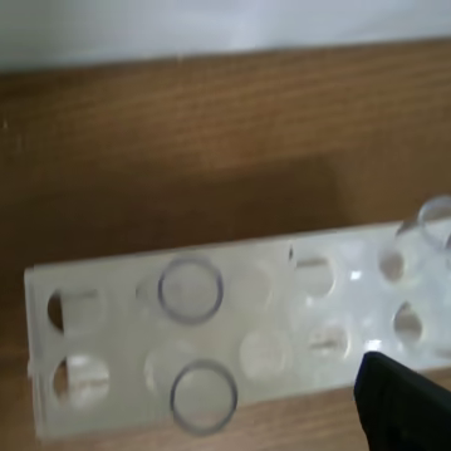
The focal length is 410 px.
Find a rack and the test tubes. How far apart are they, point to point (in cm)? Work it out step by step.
Rack: pixel (263, 332), depth ~ 14.2 cm
Test tubes: pixel (191, 288), depth ~ 14.0 cm
Difference across the image ~ 3.0 cm
Depth difference = 14.2 - 14.0 = 0.2 cm
Total distance = sqrt(difference across the image**2 + depth difference**2) = sqrt(3.0**2 + 0.2**2) = 3.0 cm
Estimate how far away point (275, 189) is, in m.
0.251
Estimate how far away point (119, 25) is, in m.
0.236
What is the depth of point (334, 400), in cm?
22.5
